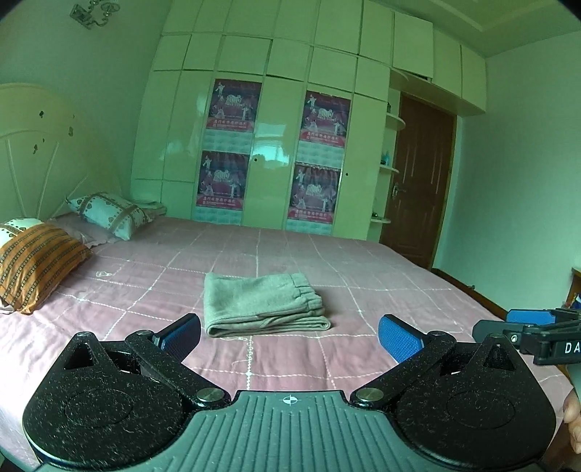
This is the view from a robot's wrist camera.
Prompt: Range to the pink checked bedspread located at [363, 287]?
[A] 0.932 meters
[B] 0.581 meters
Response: A

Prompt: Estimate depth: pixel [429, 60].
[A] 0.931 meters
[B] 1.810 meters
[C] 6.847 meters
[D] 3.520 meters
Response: B

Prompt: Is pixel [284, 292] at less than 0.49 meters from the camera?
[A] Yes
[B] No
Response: B

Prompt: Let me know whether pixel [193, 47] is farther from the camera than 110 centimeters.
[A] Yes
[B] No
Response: A

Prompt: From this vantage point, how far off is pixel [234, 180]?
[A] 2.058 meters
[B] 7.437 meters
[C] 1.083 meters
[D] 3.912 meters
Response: A

